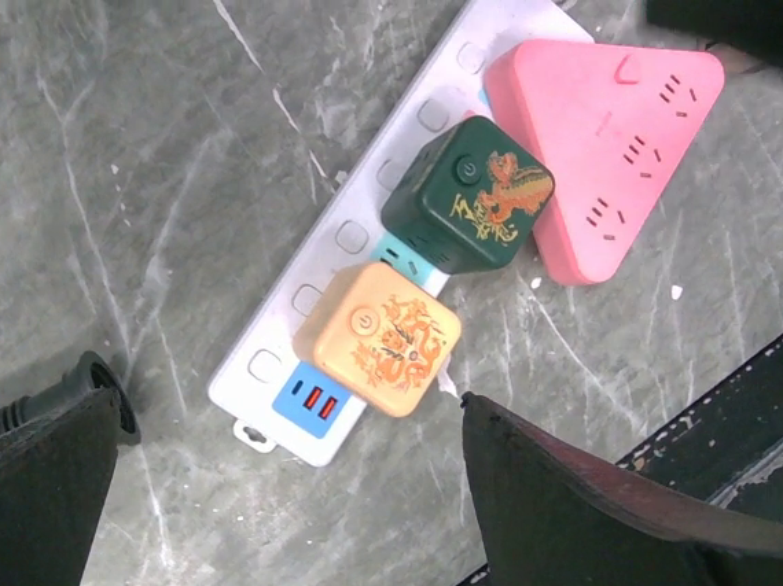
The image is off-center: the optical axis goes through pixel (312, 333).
Assuming camera axes x right, y up, z backward, what's the position vector of the dark green plug with respect to the gripper fingertips, in centimeters?

(8.1, 8.3, -12.4)

Express the white power strip's location in a fingertip-centered frame whose axes match the camera (x right, y up, z backward). Units: centimeters.

(-2.2, -0.3, -16.5)

